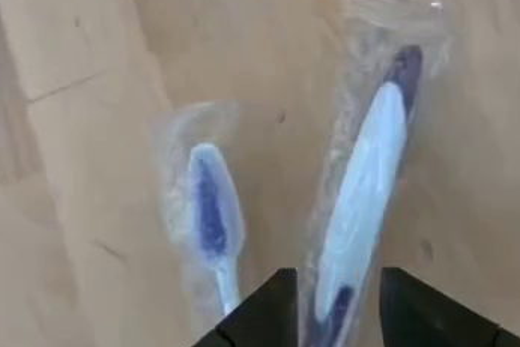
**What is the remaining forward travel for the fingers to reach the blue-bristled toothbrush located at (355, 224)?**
1.2 centimeters

